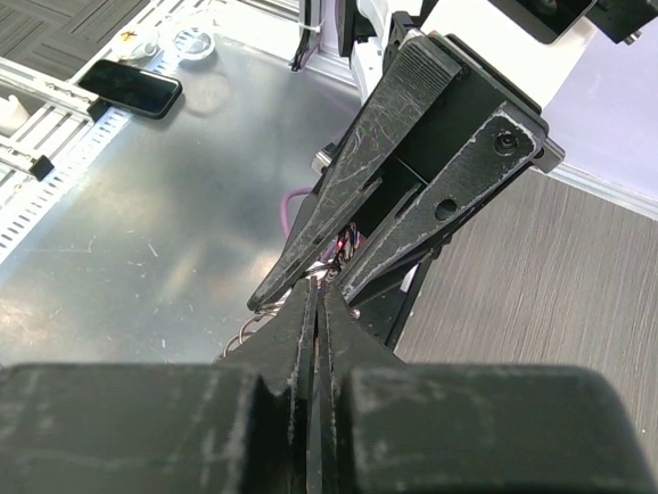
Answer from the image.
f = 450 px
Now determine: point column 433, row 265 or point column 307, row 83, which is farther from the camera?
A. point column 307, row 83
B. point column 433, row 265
A

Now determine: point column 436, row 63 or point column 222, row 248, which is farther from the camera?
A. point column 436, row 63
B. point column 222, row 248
B

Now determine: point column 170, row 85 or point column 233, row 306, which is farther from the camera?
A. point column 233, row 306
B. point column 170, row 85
B

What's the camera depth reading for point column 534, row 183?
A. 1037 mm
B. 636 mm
B

